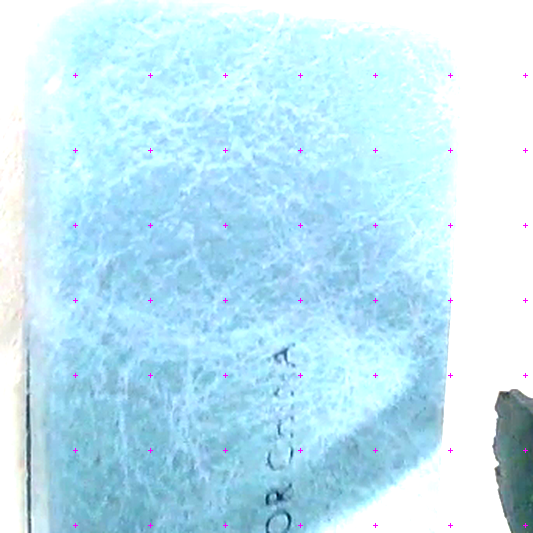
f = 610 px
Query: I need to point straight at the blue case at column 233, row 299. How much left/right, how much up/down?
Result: 0.3 centimeters to the right, 2.8 centimeters up
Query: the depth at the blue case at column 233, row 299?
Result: 8.1 centimeters
